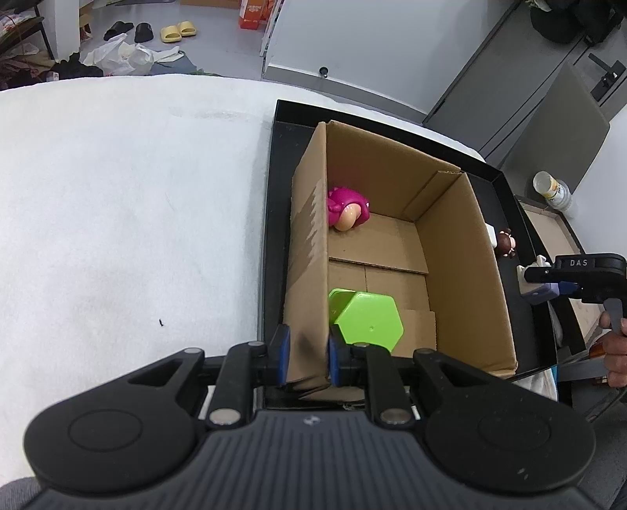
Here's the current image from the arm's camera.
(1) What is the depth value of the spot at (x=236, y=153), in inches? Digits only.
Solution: 12.0
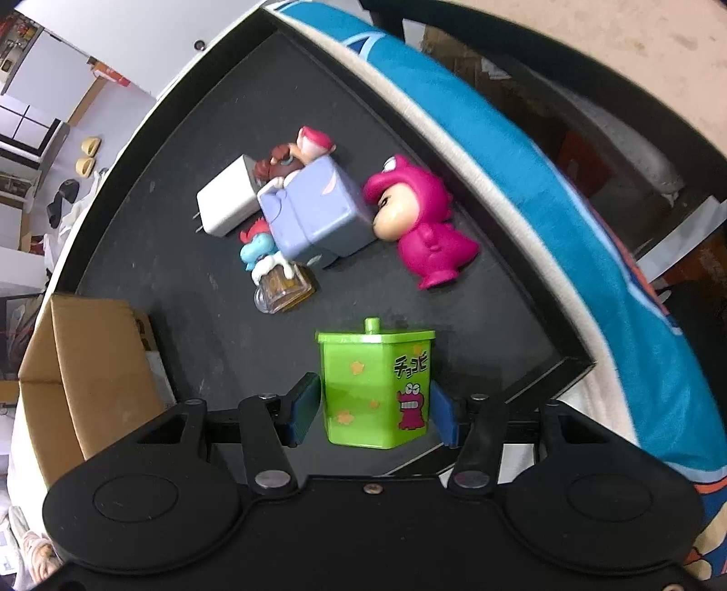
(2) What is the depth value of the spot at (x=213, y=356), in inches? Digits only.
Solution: 8.6
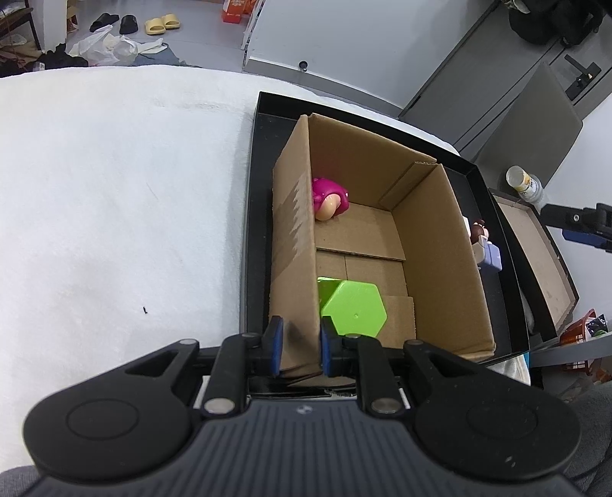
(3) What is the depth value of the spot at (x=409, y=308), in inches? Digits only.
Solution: 11.0
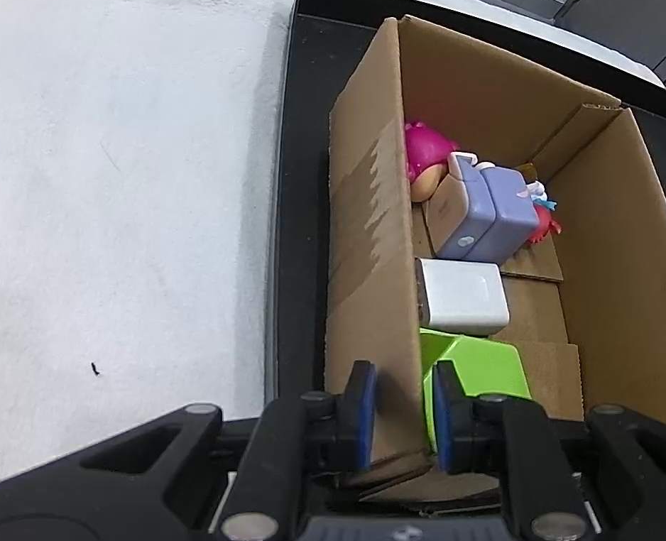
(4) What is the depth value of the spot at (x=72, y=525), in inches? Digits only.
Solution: 2.3
